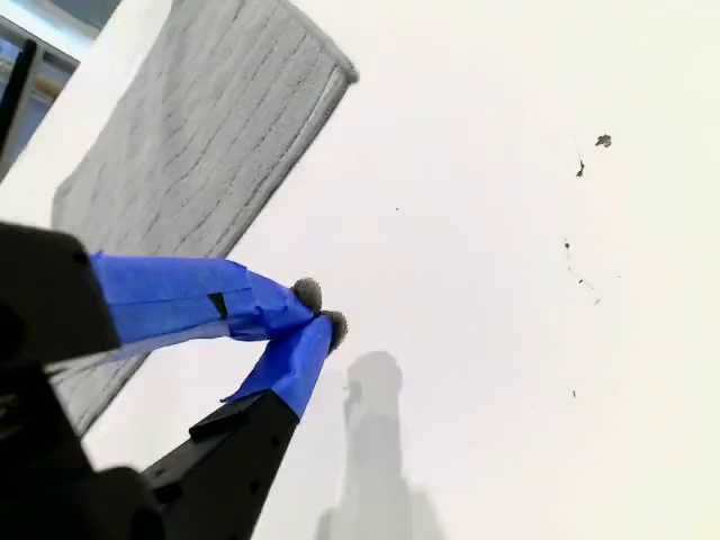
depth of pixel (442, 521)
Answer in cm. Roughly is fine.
Somewhere near 13 cm.
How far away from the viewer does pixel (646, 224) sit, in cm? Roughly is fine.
Somewhere near 12 cm.
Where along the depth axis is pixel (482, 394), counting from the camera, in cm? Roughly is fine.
Around 13 cm.
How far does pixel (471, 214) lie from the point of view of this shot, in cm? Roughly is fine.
Somewhere near 15 cm.
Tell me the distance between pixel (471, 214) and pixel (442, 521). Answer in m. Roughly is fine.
That's roughly 0.08 m.
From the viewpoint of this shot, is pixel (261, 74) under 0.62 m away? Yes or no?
Yes
